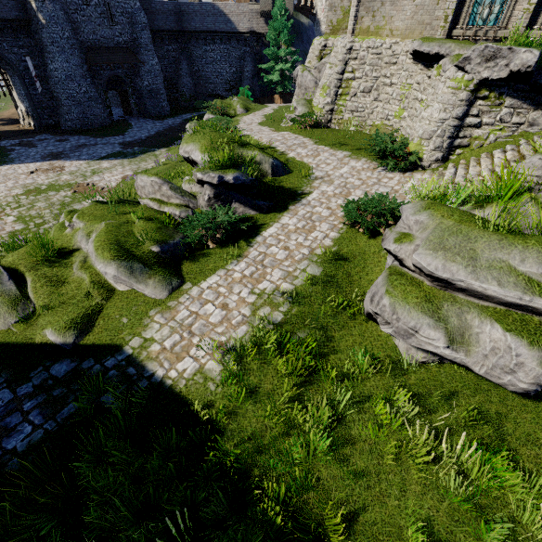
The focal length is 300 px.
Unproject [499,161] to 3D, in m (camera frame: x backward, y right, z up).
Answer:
(-10.38, 7.77, 3.74)

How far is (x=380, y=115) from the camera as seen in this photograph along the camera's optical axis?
17.1m

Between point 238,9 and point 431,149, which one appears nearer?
point 431,149

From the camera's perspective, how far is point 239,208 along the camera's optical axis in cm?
1017

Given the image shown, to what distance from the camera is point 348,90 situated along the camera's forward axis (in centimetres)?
1770

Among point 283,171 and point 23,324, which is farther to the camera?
point 283,171

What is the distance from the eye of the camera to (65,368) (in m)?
5.90

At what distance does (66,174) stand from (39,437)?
1911 cm

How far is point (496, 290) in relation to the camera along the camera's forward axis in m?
4.91

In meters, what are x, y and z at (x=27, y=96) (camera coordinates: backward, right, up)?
(-27.95, -23.53, 16.77)

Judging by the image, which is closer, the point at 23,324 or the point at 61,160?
the point at 23,324

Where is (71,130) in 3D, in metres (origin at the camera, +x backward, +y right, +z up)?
(-29.07, -19.92, 14.02)

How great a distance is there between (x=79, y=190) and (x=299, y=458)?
18700 mm

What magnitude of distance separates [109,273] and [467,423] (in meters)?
8.08

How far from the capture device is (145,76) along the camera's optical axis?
107 ft

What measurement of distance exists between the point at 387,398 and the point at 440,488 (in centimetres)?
147

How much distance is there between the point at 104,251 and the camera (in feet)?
23.7

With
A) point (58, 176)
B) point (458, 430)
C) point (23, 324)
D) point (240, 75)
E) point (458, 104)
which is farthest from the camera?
point (240, 75)

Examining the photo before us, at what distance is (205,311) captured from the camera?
23.2 ft

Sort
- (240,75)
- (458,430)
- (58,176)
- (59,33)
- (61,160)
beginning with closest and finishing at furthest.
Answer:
(458,430) < (58,176) < (61,160) < (59,33) < (240,75)

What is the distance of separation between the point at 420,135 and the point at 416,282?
9.36m

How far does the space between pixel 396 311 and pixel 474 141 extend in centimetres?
1057

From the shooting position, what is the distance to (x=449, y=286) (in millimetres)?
5531
